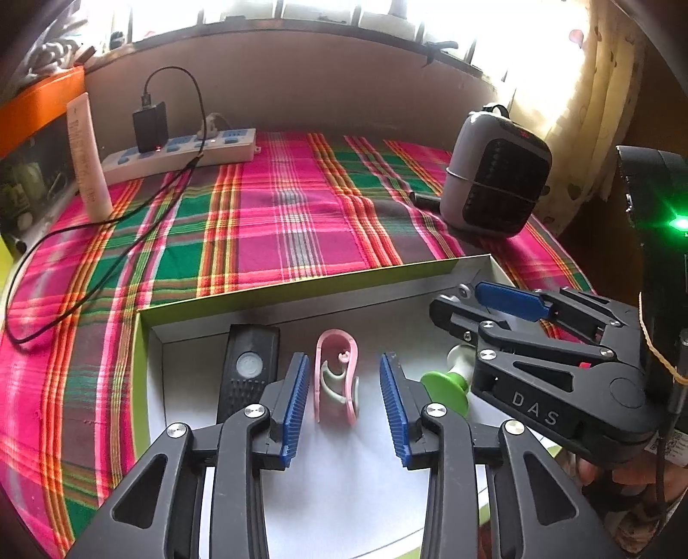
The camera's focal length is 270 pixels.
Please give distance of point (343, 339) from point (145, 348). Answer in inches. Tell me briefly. Looks like 4.2 inches.
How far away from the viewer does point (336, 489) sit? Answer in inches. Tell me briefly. 4.1 inches from the camera.
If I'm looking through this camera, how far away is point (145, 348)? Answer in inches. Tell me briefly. 4.1 inches, roughly.
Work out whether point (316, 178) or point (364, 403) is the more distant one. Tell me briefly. Point (316, 178) lies farther out.
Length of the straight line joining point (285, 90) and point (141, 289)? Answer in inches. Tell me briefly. About 15.9 inches apart.
